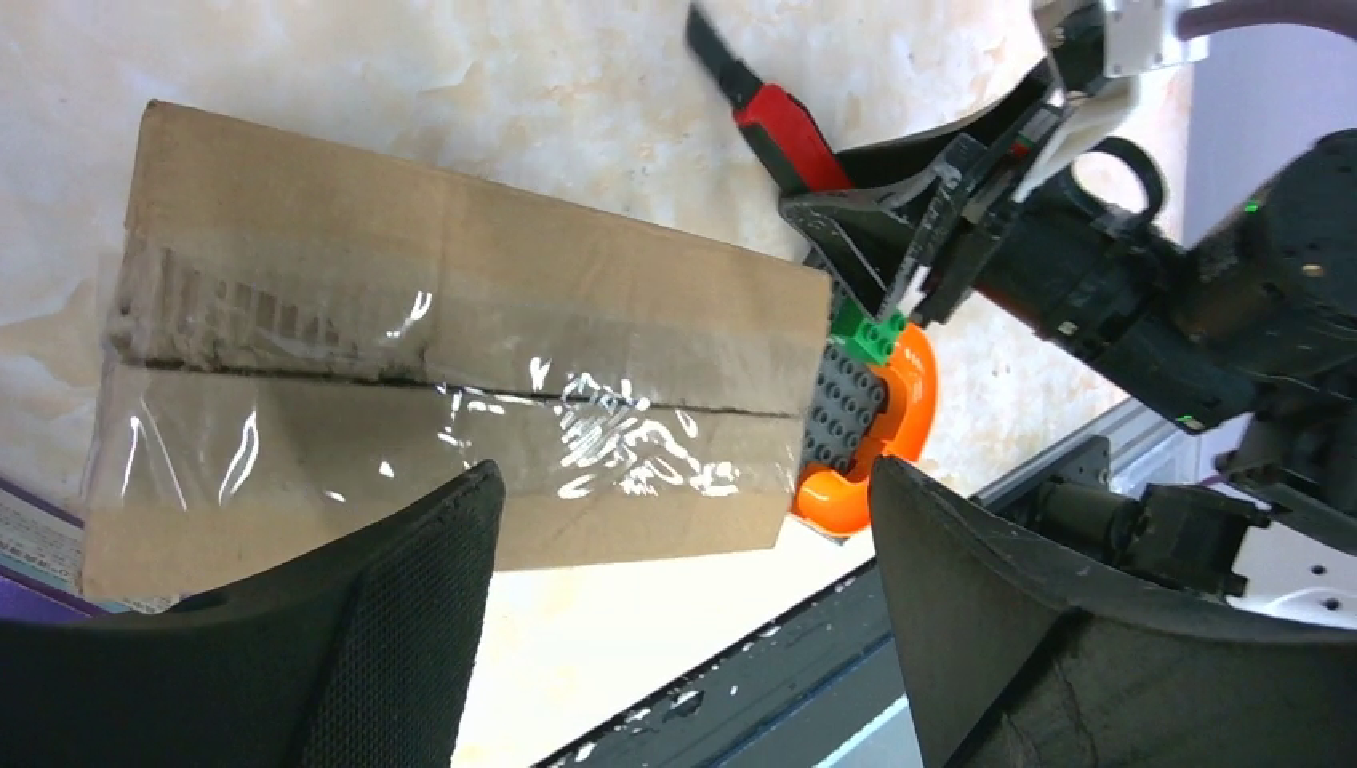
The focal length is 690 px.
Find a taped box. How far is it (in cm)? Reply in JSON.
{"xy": [392, 320], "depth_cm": 14.7}
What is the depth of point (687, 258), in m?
0.190
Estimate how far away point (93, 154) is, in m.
0.207
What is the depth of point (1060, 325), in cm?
28.0
